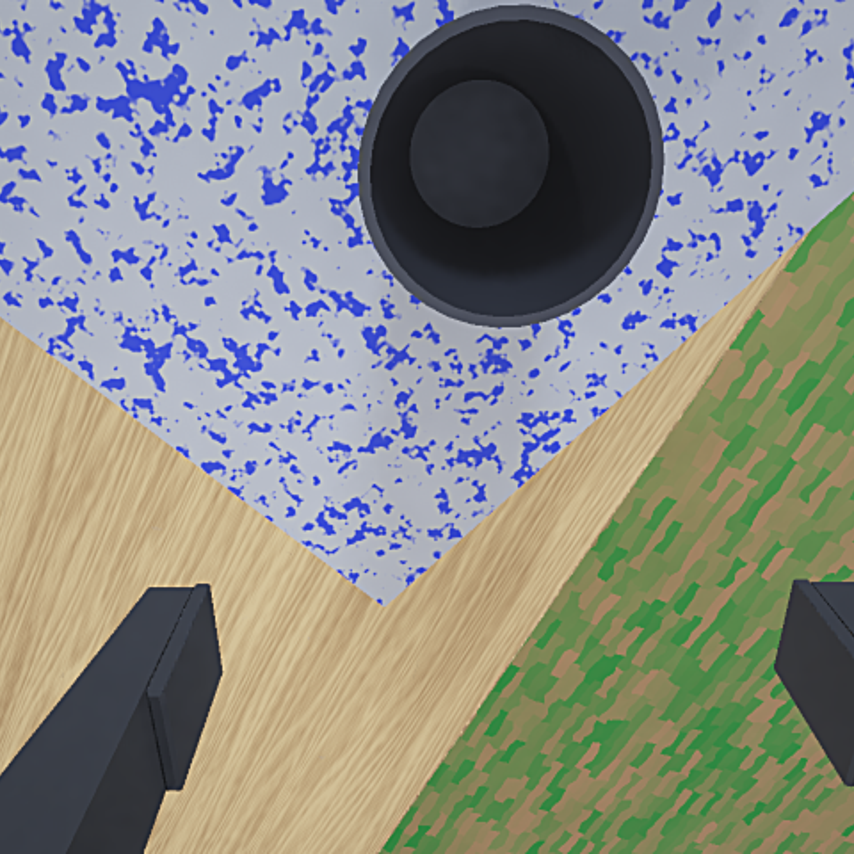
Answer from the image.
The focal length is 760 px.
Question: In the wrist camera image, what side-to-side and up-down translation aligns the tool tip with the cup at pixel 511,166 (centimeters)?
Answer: Right: 1.9 cm; up: 4.5 cm.

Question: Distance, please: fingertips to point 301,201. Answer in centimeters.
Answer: Approximately 19.4 cm.

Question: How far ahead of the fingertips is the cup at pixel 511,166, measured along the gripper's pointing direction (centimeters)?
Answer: Approximately 18.2 cm.

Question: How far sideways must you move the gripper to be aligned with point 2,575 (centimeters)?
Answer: Left: 18.5 cm.

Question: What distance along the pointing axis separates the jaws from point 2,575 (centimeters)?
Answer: Approximately 17.9 cm.

